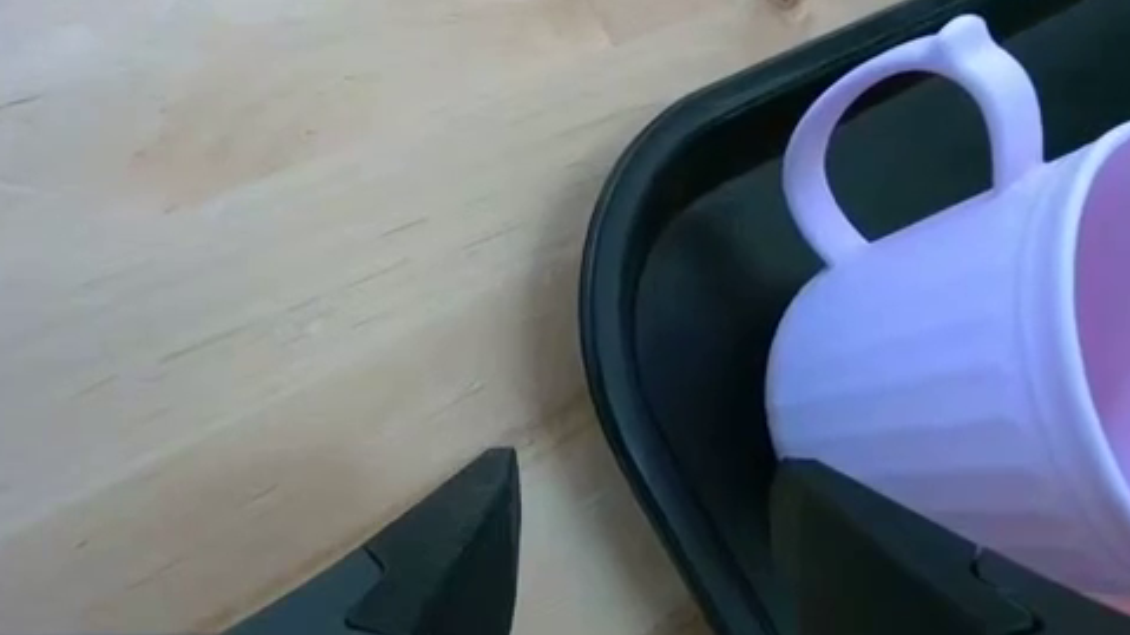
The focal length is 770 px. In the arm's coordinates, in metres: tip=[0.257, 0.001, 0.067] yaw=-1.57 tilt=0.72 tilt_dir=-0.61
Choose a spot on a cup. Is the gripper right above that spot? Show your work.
Cup: pixel (1043, 367)
Going straight down, the gripper lands at: (491, 497)
Gap right in the image ≈ 0.057 m
Gap up in the image ≈ 0.017 m
Image right, in the arm's axes = (cos(yaw), sin(yaw)) = (cos(-1.57), sin(-1.57)) = (0.001, -1.000)
Image up, in the arm's axes = (-sin(yaw), cos(yaw)) = (1.000, 0.001)
Move = gap right × image right + gap up × image up = 0.057 × (0.001, -1.000) + 0.017 × (1.000, 0.001) = (0.017, -0.057) m
Goal = tip + move = (0.257, 0.001) + (0.017, -0.057) = (0.274, -0.056) m
Distance to move = √(0.017² + (-0.057)²) = 0.059 m
Lined up (within 0.02 m)? 0.059 ≥ 0.02, so no
